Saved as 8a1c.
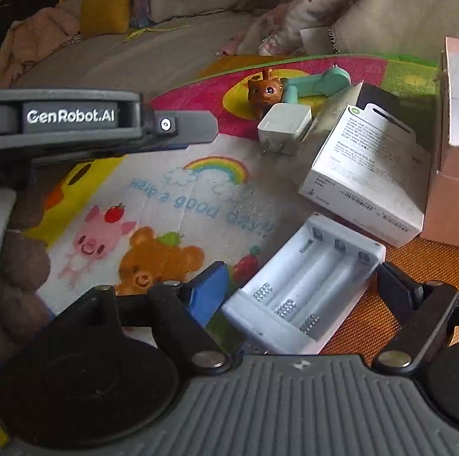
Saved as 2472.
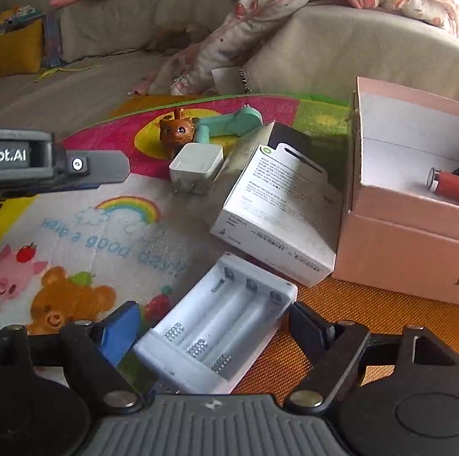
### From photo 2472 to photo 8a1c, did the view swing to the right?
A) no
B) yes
A

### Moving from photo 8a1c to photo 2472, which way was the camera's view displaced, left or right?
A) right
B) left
A

